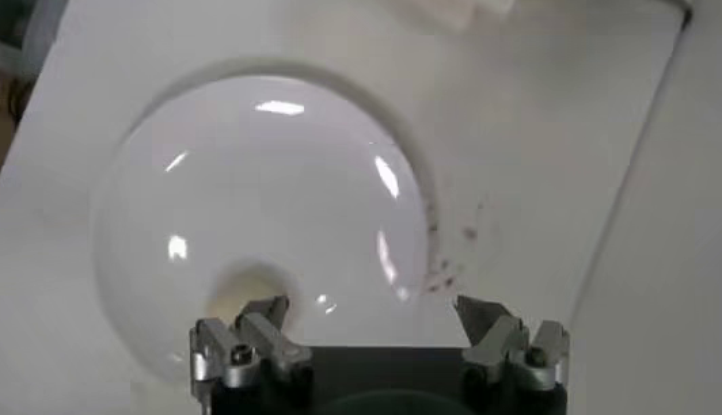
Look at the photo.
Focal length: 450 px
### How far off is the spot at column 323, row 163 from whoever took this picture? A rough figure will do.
44 centimeters

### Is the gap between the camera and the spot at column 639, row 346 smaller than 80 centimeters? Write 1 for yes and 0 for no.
1

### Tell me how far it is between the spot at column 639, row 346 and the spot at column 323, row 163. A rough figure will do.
35 centimeters

